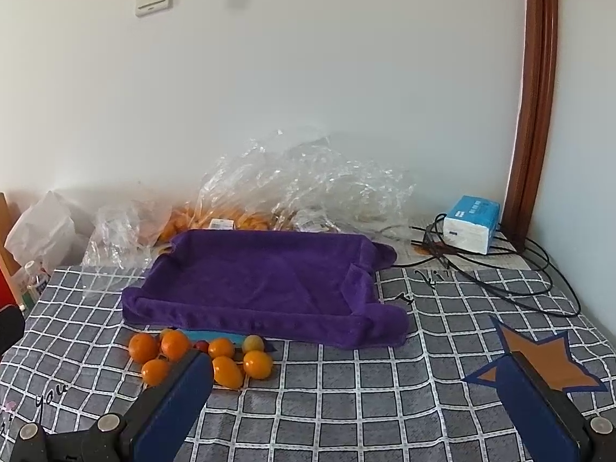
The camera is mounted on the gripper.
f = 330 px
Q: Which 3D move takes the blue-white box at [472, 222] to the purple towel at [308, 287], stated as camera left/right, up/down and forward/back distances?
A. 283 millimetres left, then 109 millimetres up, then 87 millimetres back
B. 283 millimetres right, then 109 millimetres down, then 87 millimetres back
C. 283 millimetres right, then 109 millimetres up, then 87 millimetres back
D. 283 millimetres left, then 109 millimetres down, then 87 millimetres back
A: D. 283 millimetres left, then 109 millimetres down, then 87 millimetres back
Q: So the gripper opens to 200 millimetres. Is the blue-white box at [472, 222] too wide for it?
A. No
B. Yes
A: A. No
